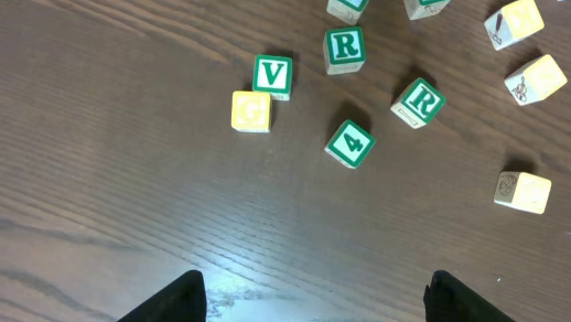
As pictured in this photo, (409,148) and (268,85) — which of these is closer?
(268,85)

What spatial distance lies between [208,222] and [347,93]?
0.558ft

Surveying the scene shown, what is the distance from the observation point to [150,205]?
325 mm

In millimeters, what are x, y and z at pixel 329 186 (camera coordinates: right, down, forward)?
(40, 23, 322)

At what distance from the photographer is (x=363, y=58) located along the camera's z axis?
29.3 cm

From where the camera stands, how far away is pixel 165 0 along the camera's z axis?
0.329 m

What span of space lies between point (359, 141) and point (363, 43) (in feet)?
0.267

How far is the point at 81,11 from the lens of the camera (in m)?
0.331

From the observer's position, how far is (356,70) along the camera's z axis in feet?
1.032

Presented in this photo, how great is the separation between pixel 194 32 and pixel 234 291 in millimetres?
234

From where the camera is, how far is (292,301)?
32.1cm

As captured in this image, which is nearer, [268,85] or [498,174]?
[268,85]

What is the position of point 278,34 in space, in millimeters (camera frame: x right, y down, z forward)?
(-6, -114, 326)

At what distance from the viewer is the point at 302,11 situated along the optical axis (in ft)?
1.069

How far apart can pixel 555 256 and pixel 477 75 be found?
7.31 inches

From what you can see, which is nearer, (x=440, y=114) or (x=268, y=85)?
(x=268, y=85)

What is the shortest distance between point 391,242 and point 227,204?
15.2cm

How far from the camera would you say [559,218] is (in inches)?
12.43

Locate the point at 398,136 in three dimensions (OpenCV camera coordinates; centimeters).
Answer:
(10.4, -2.3, 32.1)

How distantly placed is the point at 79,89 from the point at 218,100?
0.122 m

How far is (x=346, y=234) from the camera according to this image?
1.052ft
